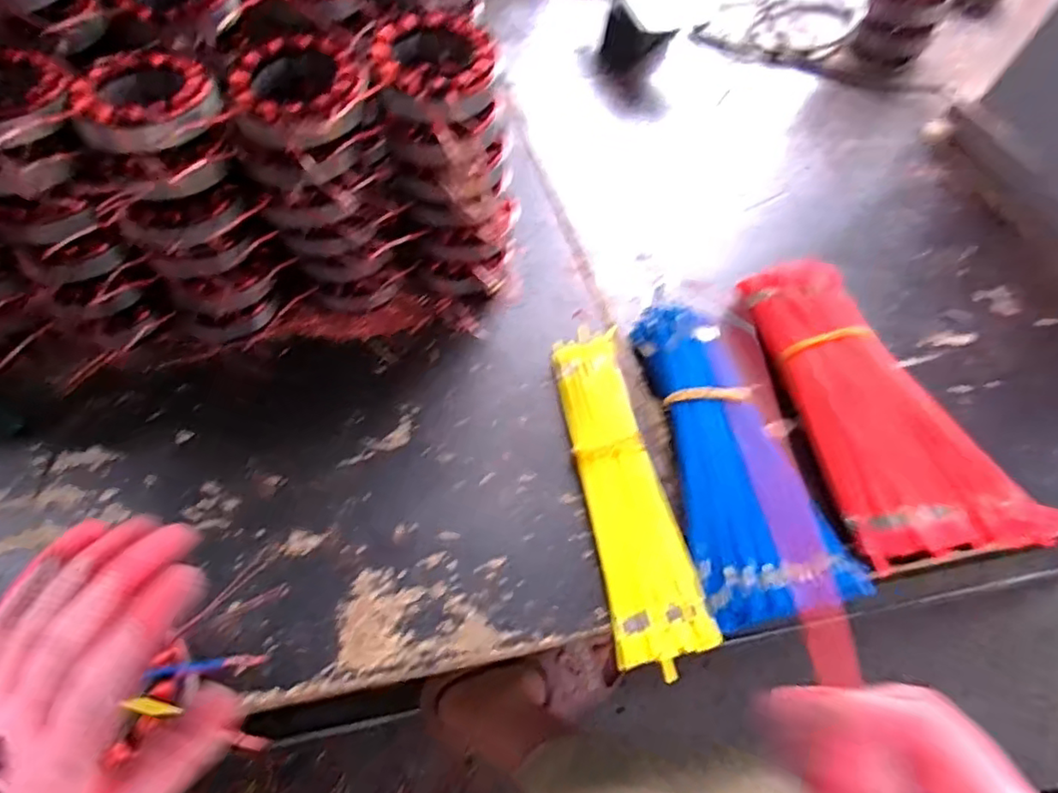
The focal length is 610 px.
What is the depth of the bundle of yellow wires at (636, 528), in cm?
43.1
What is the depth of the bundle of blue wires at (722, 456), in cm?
43.6
